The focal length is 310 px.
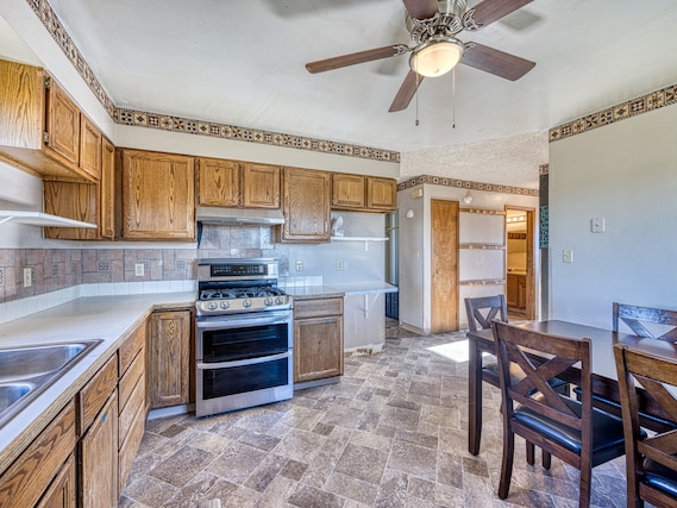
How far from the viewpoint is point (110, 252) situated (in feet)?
8.64

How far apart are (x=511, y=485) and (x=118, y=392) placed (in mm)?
2135

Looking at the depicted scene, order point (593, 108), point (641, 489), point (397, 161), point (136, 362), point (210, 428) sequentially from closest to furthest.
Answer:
point (641, 489) < point (136, 362) < point (210, 428) < point (593, 108) < point (397, 161)

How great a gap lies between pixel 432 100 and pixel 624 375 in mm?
2136

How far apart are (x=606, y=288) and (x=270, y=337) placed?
9.39ft

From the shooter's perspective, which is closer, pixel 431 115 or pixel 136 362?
pixel 136 362

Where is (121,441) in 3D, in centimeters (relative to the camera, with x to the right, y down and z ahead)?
(-111, 96, 154)

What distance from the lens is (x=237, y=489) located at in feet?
5.46

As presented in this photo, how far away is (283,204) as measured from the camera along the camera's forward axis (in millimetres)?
2996

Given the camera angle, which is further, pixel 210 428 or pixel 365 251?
pixel 365 251

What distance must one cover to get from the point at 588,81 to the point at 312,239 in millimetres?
2486

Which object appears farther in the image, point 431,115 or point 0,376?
point 431,115

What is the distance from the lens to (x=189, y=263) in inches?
114

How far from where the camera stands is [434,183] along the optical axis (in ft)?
15.4

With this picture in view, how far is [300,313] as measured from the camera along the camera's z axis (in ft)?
8.94

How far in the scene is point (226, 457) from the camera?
1.91 meters

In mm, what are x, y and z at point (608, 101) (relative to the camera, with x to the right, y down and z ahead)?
(2164, -1224, 2511)

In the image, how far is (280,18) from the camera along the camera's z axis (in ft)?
5.13

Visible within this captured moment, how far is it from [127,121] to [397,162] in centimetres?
279

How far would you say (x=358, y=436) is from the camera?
7.08 feet

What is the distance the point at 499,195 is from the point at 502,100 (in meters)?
3.10

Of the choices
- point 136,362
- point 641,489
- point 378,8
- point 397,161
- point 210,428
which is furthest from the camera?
point 397,161

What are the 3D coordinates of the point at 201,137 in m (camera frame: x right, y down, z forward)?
(-1.26, -1.07, 2.76)
